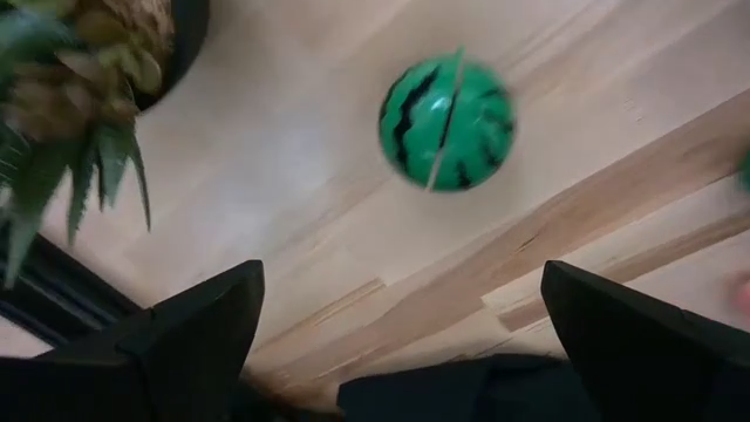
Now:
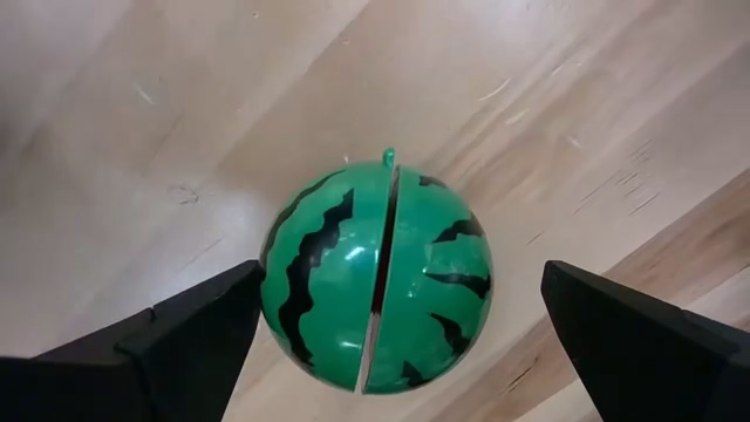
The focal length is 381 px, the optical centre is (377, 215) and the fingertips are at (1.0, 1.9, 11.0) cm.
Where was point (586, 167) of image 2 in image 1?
[598, 86]
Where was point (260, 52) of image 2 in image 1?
out of view
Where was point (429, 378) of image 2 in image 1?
[473, 184]
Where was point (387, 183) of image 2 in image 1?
[458, 66]
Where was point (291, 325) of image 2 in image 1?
[399, 137]
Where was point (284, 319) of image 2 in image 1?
[396, 133]
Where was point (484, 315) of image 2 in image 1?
[508, 146]
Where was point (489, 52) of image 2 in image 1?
out of view
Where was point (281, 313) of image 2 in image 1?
[395, 130]
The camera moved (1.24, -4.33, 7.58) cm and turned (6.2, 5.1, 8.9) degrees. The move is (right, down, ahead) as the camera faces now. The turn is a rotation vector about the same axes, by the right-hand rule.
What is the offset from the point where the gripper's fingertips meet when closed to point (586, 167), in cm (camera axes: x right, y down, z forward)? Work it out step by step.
Same point in image 1: (598, 86)
Lens distortion: small
Corrected for the turn = (598, 86) rotated by (-6.2, -5.1, -8.9) degrees = (531, 107)
Parallax in y = 107 − 167 = -60 px
Pixels from centre = 107 − 215 = -108 px
Depth = (focal length × move down − pixels from centre × move ahead) ÷ parallax = (381 × (-4.33) − (-108) × 7.58) ÷ (-60) = (-1649.73 − (-818.64)) ÷ (-60) = -831.09 ÷ (-60) = 13.9 cm
Right of the camera = (x − centre x) × depth ÷ focal length = (586 − 377) × 13.9 ÷ 381 = 7.6 cm
Down from the camera = (y − centre y) × depth ÷ focal length = (167 − 215) × 13.9 ÷ 381 = -1.8 cm
From the fingertips = (right, down, depth) − fingertips = (7.6, -1.8, 13.9) − (1.0, 1.9, 11.0) = (6.6, -3.7, 2.9) cm
Between the fingers? no
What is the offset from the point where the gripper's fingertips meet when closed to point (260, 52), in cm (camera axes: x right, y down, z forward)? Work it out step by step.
Same point in image 1: out of view, so can't triangulate
Depth by eye ≈ 10.8 cm
Right of the camera = (x − centre x) × depth ÷ focal length = (260 − 377) × 10.8 ÷ 381 = -3.3 cm
Down from the camera = (y − centre y) × depth ÷ focal length = (52 − 215) × 10.8 ÷ 381 = -4.6 cm
From the fingertips = (right, down, depth) − fingertips = (-3.3, -4.6, 10.8) − (1.0, 1.9, 11.0) = (-4.3, -6.5, -0.2) cm
Between the fingers? no
